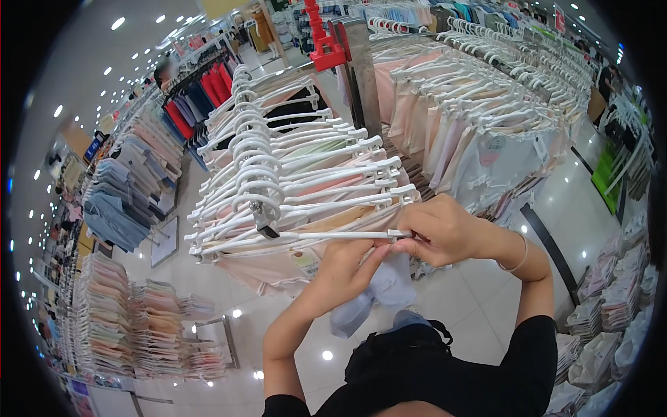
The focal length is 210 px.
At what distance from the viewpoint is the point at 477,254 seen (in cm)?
18.3

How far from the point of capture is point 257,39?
11.306ft

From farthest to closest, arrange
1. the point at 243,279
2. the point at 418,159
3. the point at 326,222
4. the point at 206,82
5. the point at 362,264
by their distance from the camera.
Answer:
1. the point at 206,82
2. the point at 418,159
3. the point at 243,279
4. the point at 326,222
5. the point at 362,264

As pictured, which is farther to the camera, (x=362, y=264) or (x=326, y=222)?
(x=326, y=222)

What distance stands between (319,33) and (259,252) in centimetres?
34.6

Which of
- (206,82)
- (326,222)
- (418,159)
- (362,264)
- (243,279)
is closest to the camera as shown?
(362,264)

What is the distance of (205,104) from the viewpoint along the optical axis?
922mm

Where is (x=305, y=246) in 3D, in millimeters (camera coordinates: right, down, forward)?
(-38, 38, 258)

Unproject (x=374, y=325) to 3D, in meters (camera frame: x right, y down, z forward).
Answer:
(0.220, 0.645, 1.125)

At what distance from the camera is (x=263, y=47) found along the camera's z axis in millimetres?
3462

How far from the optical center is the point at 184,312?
0.937 metres

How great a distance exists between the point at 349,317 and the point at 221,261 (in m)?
0.217

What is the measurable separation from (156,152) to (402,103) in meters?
2.364

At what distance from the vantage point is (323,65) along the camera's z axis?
0.290 m

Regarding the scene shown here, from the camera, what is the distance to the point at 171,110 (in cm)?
82.3

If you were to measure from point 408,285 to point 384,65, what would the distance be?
498 mm

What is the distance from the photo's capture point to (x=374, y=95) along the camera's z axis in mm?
353

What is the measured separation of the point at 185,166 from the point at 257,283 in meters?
2.665

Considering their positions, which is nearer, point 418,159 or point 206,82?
point 418,159

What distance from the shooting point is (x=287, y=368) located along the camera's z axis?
28.3 cm

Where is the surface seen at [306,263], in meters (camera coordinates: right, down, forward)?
(-0.041, 0.065, 0.284)

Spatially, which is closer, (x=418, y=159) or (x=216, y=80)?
(x=418, y=159)

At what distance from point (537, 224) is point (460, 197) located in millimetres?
1464
